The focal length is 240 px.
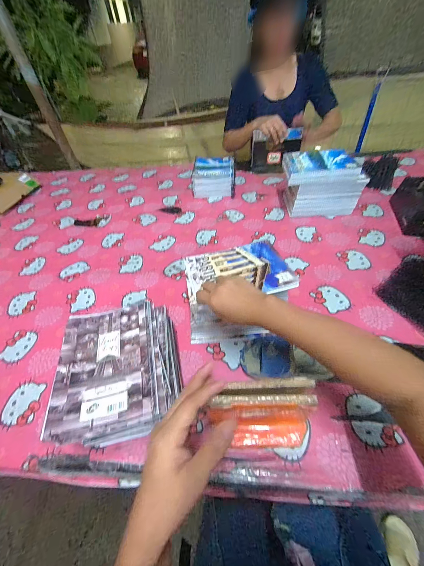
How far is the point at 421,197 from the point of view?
0.680m

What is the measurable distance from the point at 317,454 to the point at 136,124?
80.26 inches

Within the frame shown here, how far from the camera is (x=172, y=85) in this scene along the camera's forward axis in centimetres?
151.3

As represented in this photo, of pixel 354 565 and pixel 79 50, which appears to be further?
pixel 79 50

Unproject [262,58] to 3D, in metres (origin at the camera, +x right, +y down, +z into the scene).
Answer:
(0.216, -0.963, 1.017)

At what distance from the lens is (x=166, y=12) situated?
130.1 cm

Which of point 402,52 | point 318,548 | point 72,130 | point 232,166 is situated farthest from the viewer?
point 72,130

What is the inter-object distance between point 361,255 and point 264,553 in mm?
673

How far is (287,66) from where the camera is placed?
1.035m

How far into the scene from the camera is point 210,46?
137.2 cm

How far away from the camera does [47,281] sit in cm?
69.6

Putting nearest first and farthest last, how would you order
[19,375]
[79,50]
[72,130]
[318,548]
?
[318,548] → [19,375] → [72,130] → [79,50]

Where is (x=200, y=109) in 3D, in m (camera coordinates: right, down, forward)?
(-0.079, -1.140, 1.558)

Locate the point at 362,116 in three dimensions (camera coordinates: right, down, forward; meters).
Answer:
(0.947, -1.050, 1.490)

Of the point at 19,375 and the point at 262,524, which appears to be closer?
the point at 262,524

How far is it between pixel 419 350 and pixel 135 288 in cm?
65.2

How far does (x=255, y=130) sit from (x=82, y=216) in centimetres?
79.6

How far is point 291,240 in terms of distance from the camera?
28.72 inches

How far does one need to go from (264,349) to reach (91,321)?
32.8 centimetres

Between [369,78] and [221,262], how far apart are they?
67.27 inches

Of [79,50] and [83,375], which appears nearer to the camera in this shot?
[83,375]

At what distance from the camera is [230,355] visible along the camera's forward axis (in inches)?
19.42

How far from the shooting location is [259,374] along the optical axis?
1.463 feet
